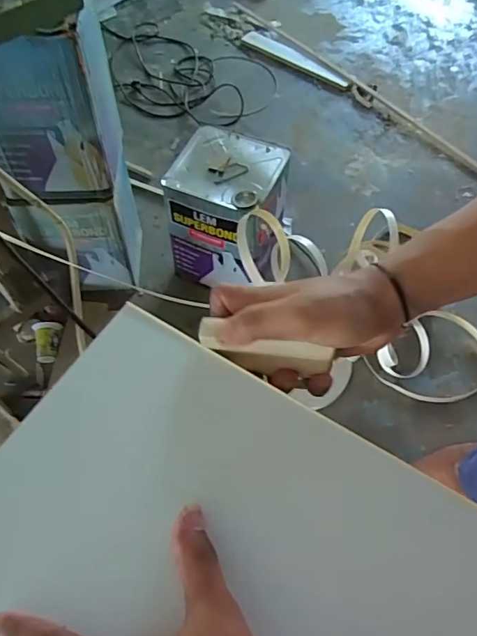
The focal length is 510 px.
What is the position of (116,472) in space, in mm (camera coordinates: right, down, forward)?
(-76, 97, 319)

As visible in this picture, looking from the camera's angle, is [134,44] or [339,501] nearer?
[339,501]

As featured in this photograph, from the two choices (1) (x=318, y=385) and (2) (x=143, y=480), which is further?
(1) (x=318, y=385)

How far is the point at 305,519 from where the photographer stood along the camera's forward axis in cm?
30.4

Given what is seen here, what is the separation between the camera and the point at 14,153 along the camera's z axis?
0.983 m

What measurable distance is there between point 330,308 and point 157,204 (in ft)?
4.366

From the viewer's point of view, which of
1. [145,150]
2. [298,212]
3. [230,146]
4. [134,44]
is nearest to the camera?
[230,146]

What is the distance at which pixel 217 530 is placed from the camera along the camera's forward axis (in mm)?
304

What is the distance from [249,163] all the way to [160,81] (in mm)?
891

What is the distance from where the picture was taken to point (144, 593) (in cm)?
28.4

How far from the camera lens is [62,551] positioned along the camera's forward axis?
0.294m

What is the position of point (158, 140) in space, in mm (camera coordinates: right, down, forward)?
(-275, -613, 1739)

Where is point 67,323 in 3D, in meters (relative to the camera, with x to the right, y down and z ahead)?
(-0.438, 0.014, 1.296)

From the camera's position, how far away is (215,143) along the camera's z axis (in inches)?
47.11

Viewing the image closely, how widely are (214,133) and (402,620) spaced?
1124 mm

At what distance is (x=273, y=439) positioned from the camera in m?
0.326

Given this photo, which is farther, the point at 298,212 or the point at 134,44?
the point at 134,44

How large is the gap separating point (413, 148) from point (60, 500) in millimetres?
1711

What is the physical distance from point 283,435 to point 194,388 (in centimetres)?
6.5

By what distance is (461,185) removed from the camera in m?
1.601

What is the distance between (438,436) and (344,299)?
1.031 metres

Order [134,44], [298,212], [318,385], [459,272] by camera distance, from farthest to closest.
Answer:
[134,44], [298,212], [318,385], [459,272]

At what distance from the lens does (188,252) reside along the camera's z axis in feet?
4.313
